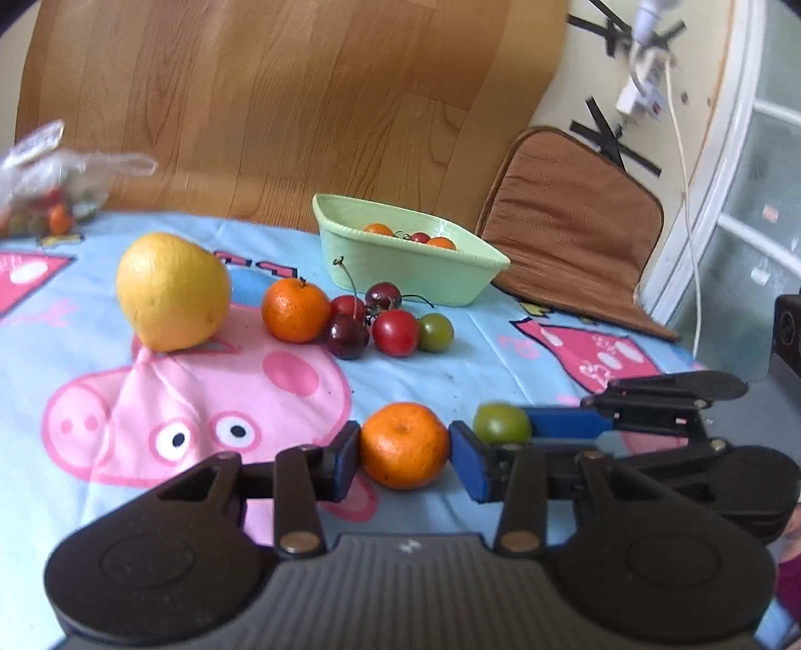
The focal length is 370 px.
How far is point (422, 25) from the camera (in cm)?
32.1
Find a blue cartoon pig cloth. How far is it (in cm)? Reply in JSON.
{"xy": [201, 400], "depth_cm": 15.6}
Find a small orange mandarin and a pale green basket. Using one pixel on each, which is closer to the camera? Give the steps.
Small orange mandarin: at (404, 445), depth: about 13.4 cm
Pale green basket: at (411, 250), depth: about 27.9 cm
Compare the depths: 13.4 < 27.9
Answer: small orange mandarin
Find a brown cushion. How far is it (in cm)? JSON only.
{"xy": [571, 220], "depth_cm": 52.3}
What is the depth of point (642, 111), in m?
0.408
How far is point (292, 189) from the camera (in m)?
0.432
